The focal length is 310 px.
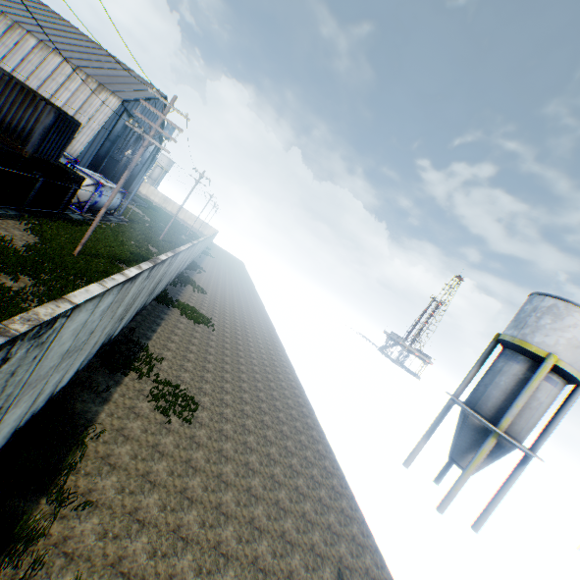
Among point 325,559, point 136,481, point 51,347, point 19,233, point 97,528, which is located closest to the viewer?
point 51,347

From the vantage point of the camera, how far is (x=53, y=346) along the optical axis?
4.56 metres

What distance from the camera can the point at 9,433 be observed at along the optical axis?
5.33 meters

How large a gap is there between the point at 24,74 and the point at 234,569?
49506 mm

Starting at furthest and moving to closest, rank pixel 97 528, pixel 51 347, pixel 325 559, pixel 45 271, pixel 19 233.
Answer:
pixel 19 233 > pixel 45 271 > pixel 325 559 > pixel 97 528 > pixel 51 347

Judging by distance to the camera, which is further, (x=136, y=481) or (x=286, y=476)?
(x=286, y=476)

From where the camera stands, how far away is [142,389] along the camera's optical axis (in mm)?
10192

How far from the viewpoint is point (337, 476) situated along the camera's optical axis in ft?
43.3

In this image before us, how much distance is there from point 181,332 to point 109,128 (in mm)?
36074

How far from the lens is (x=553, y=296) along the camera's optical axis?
1718 centimetres

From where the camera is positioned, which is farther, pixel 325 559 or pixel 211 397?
pixel 211 397

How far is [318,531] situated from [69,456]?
23.9 ft

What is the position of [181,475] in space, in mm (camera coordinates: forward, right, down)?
(8094, -2817, 4728)

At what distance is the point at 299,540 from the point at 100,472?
5.55 meters

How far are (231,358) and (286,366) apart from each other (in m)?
6.36

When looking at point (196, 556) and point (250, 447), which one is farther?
point (250, 447)

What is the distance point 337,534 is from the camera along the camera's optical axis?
9.96m

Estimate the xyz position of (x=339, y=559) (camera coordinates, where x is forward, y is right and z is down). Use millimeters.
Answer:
(9048, 1331, 7506)

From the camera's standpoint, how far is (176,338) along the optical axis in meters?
15.3

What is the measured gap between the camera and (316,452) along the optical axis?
547 inches

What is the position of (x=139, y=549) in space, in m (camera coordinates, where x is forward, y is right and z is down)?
(5.95, -2.84, 4.85)

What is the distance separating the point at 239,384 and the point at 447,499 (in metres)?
12.2

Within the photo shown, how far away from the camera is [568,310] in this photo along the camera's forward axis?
54.2ft
